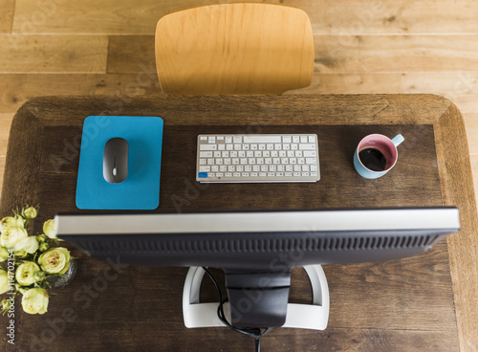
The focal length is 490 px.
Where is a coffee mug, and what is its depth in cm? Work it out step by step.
Pixel: (376, 155)
Edge pixels: (357, 171), (401, 135)
Apparent size = √((401 - 357)² + (171 - 135)²) = 57 px
Physical size ≈ 12.6 cm
Depth = focal length × physical size / apparent size = 490 × 12.6 / 57 = 108.3 cm
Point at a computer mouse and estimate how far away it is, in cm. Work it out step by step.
Pixel: (116, 160)
Edge pixels: (114, 183), (117, 137)
Apparent size = √((117 - 114)² + (183 - 137)²) = 46 px
Physical size ≈ 10.0 cm
Depth = focal length × physical size / apparent size = 490 × 10.0 / 46 = 106.5 cm
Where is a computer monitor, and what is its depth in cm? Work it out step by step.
Pixel: (259, 245)
Edge pixels: (58, 236), (457, 228)
Apparent size = √((457 - 58)² + (236 - 228)²) = 399 px
Physical size ≈ 58.5 cm
Depth = focal length × physical size / apparent size = 490 × 58.5 / 399 = 71.8 cm
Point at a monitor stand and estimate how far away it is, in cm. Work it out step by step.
Pixel: (293, 309)
Edge pixels: (183, 303), (328, 303)
Apparent size = 328 - 183 = 145 px
Physical size ≈ 29.9 cm
Depth = focal length × physical size / apparent size = 490 × 29.9 / 145 = 101.0 cm
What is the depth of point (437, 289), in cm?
101.9
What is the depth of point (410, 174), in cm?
108.3
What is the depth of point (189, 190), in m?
1.074
